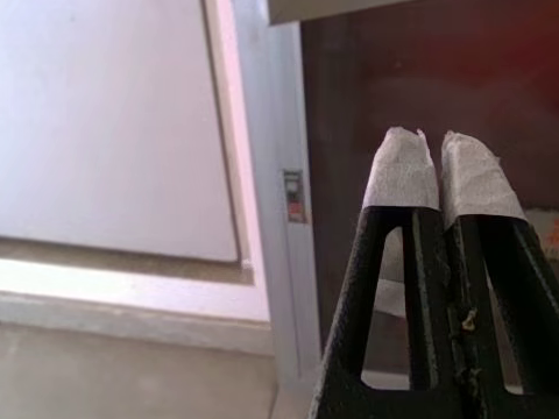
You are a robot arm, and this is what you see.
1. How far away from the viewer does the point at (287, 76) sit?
0.85 metres
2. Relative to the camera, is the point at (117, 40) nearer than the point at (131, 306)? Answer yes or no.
Yes
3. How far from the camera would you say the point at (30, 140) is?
1.31 metres
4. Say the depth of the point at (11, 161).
1.36 metres
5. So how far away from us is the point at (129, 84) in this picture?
1.18 metres
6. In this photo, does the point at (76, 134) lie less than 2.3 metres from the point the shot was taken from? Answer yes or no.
Yes
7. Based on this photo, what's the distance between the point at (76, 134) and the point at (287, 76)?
0.55 metres
